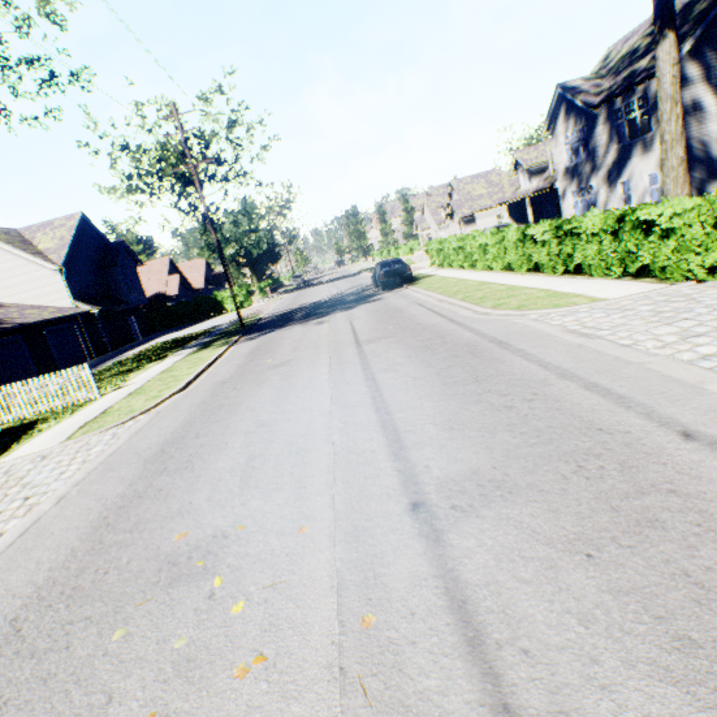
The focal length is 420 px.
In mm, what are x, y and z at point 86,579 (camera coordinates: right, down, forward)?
(-2803, 2264, 4260)

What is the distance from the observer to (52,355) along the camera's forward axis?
25.8m

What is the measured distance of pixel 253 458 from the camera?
6110mm

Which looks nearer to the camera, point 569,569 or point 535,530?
point 569,569

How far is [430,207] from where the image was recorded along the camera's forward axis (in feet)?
207

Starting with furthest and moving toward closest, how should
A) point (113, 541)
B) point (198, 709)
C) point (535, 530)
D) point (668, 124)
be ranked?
point (668, 124) > point (113, 541) > point (535, 530) > point (198, 709)

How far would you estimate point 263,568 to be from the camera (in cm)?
381

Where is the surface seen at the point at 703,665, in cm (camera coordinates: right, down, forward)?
(177, 157, 230)

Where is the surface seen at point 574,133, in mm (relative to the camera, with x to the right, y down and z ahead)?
(13715, -14414, 26587)

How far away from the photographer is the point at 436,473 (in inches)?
181

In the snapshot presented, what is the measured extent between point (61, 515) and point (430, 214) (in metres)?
63.1

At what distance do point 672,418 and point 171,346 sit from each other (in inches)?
918

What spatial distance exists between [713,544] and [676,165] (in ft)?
47.5

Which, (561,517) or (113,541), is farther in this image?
(113,541)

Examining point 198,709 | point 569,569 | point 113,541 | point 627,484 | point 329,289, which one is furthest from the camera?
point 329,289

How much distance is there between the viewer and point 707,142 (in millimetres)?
20123

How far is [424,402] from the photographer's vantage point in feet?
21.4

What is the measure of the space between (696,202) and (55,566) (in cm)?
1221

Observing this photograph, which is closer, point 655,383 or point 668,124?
point 655,383

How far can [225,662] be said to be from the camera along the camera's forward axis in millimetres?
2961

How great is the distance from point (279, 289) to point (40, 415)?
175 feet

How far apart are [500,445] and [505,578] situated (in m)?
1.90

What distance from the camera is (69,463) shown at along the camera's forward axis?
788cm
